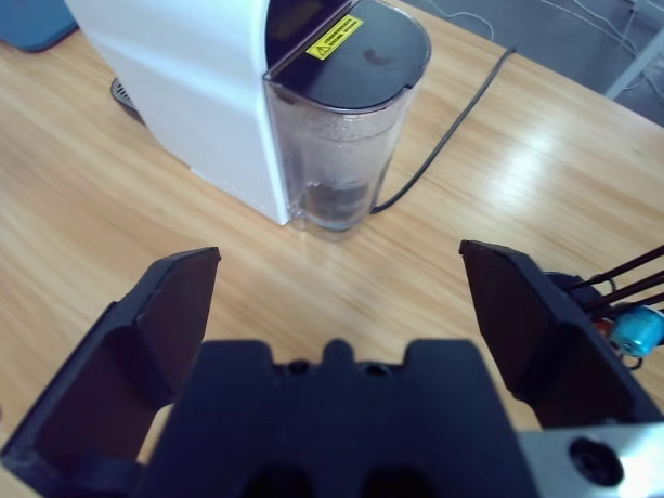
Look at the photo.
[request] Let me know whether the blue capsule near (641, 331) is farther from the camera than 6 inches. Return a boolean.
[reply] true
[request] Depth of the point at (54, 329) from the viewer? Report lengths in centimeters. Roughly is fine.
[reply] 28 centimeters
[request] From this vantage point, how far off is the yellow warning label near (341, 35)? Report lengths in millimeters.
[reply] 201 millimeters
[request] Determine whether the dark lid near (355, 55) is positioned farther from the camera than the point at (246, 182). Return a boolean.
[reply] false
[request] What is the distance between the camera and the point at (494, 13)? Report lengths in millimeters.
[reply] 1850 millimeters
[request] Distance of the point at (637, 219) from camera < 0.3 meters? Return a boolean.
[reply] false
